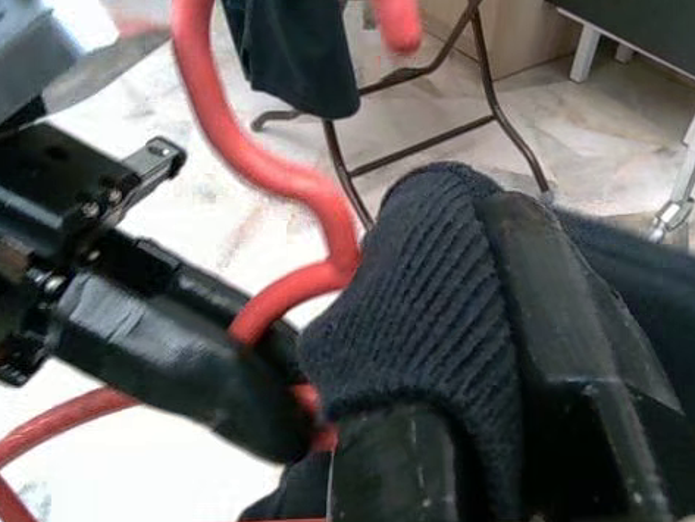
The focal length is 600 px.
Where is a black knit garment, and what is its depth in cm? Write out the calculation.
Location: (416, 333)
Opposite edges: (302, 361), (511, 339)
Apparent size = √((511 − 302)² + (361 − 339)²) = 210 px
Actual size ≈ 2.3 cm
Distance from the camera = focal length × actual size ÷ apparent size = 600 × 2.3 ÷ 210 = 6.6 cm
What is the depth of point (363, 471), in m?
0.069
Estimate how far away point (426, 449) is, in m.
0.067
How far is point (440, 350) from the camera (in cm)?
6.2
